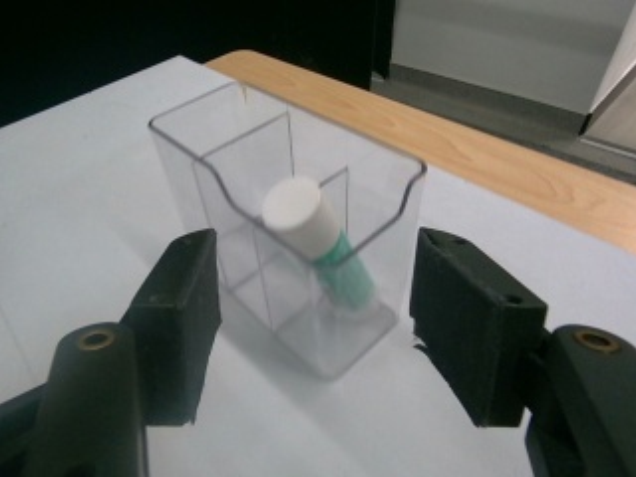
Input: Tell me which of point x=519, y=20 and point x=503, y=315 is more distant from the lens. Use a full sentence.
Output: Between point x=519, y=20 and point x=503, y=315, the one lying at greater depth is point x=519, y=20.
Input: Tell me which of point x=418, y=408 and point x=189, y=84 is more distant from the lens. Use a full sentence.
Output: Between point x=418, y=408 and point x=189, y=84, the one lying at greater depth is point x=189, y=84.
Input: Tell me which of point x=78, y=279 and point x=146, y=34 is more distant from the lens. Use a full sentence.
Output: Between point x=78, y=279 and point x=146, y=34, the one lying at greater depth is point x=146, y=34.
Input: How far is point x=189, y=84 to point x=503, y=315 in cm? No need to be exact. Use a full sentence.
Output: Measured in 3D, the distance from point x=189, y=84 to point x=503, y=315 is 47 centimeters.
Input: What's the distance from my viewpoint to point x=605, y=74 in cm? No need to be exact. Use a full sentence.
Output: The depth of point x=605, y=74 is 143 centimeters.
